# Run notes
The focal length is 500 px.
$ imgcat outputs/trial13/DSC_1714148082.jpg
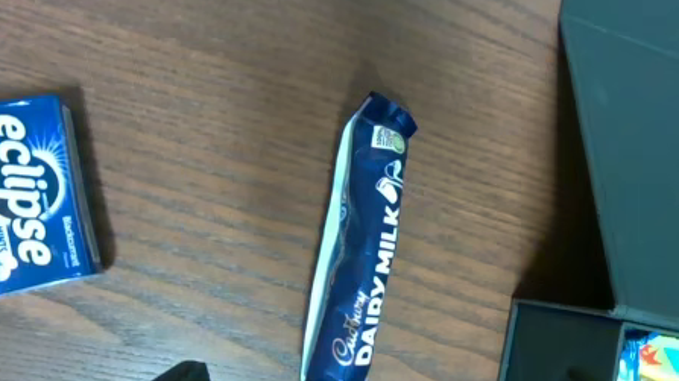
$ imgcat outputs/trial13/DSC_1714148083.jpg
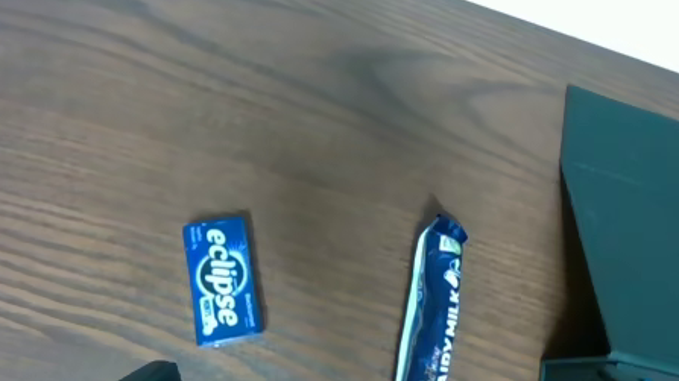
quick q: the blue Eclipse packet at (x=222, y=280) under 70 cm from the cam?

yes

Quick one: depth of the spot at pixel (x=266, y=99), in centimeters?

38.4 cm

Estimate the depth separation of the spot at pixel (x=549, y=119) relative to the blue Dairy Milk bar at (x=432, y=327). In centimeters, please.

9.8 cm

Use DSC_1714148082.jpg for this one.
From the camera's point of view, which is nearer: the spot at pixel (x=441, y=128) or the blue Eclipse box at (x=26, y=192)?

the blue Eclipse box at (x=26, y=192)

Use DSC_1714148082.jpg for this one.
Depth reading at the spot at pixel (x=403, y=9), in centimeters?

26.6 cm

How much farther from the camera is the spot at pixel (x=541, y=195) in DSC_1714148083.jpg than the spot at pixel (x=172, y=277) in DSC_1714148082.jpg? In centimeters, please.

15.7 cm

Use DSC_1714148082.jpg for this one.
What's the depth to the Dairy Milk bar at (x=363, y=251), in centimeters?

22.2 cm

